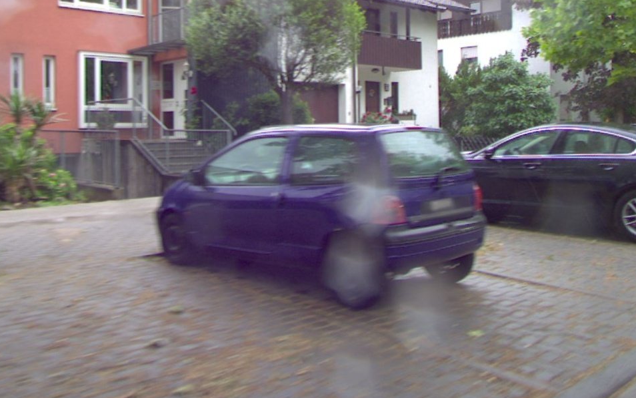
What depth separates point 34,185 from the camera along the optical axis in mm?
11617

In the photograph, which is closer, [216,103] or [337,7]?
[337,7]

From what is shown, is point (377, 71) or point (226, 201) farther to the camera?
point (377, 71)

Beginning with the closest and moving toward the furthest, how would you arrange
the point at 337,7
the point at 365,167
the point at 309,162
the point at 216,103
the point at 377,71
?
the point at 365,167 → the point at 309,162 → the point at 337,7 → the point at 216,103 → the point at 377,71

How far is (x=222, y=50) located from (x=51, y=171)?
483 cm

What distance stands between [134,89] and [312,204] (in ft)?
47.5

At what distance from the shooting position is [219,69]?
53.9 ft

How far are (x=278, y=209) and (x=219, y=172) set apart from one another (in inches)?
44.7

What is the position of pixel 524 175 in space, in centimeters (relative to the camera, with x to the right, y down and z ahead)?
(284, -34, 971)

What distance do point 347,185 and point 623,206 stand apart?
5040mm

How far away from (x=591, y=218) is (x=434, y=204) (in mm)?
4704

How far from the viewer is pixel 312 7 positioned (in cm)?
1554

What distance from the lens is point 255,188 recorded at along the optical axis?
240 inches

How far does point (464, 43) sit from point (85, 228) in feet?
109

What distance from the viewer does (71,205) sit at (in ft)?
34.2

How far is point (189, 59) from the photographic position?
1789 centimetres

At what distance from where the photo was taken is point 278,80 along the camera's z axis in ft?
54.4

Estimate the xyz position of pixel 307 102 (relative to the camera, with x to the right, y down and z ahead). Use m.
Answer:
(-0.33, -2.60, 18.51)

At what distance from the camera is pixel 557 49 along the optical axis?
13.8 meters

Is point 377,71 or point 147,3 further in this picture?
point 377,71

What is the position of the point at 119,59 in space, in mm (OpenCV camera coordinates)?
(-5737, -3814, 18273)

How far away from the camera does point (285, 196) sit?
5884 millimetres

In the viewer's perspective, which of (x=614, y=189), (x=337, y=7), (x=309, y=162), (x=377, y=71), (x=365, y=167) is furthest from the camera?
(x=377, y=71)
